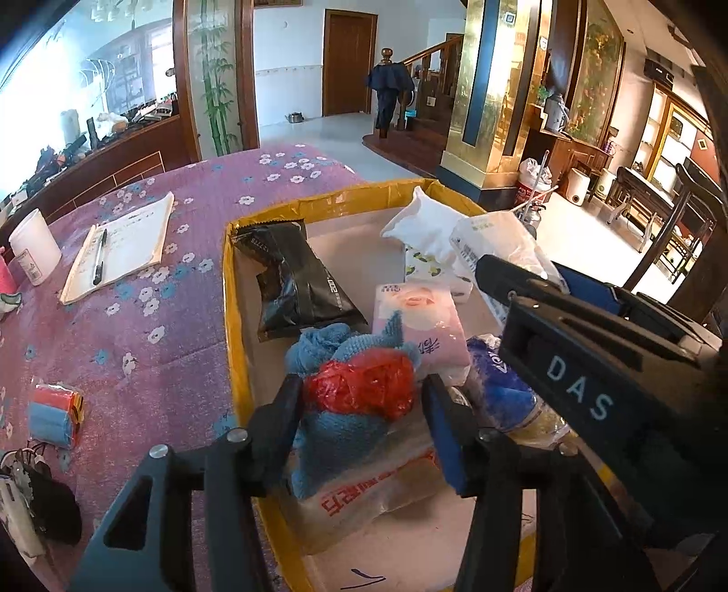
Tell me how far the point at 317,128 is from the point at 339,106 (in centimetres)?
99.6

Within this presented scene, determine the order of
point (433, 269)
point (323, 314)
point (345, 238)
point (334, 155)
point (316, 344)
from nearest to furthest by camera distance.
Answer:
point (316, 344) < point (323, 314) < point (433, 269) < point (345, 238) < point (334, 155)

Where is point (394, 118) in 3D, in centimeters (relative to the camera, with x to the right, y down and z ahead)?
(35.6, -214.1, 263.7)

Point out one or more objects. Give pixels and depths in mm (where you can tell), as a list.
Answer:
- yellow-rimmed cardboard box (229, 290): 177 mm
- red plastic wad (359, 386): 102 mm
- blue-and-red roll pack (52, 414)
- pink tissue pack (419, 313): 169 mm
- black pouch (296, 281): 183 mm
- white pack (424, 227): 216 mm

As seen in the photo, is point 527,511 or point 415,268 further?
point 415,268

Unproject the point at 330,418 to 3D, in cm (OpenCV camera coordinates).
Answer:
(-1.2, 4.2, 10.0)

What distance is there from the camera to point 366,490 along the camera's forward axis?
116 mm

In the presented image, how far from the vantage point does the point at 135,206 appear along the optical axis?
33.9cm

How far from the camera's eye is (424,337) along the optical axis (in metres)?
0.15

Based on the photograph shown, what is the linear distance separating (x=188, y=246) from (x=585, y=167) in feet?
12.89

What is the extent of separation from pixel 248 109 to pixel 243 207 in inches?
34.42

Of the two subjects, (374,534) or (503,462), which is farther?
(374,534)

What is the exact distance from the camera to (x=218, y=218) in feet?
1.01

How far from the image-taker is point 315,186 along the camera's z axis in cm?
36.1

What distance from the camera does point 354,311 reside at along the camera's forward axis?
0.634 ft

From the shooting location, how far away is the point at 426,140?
7.863 feet

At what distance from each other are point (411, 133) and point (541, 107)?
1.51m

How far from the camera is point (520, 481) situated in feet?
0.17
